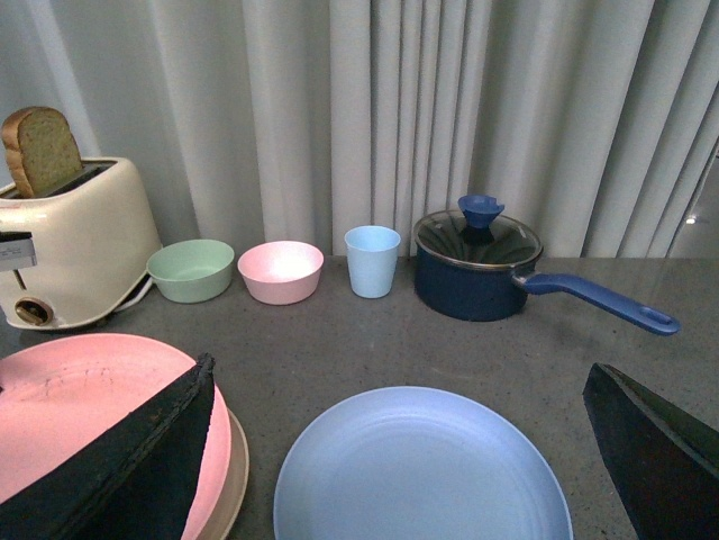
Suppose you stand behind the camera facing the same way. Which shoulder, left or right, is the cream-beige plate at (234,474) closer to?
left
Which way should the gripper move sideways to bump into the dark blue lidded saucepan, right or left, from the camera's view?
right
Is it false that the cream-beige plate at (234,474) sits left of the photo's centre?
no
Taking the gripper as zero, is the dark blue lidded saucepan's sideways error toward the camera's left or right?
right
